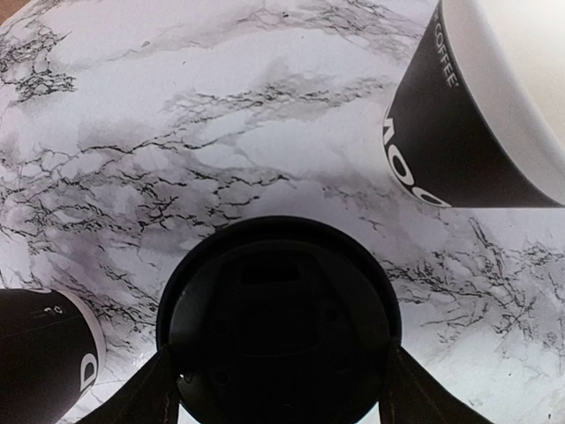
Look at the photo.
In the image seen by the wrist camera, must the arm shift upward or downward to aim at the black round lid at (279, 318)?
up
how far away is the black round lid at (279, 318) from the camera in this shot
Report lengths in centimetres. Roughly is fine.
9
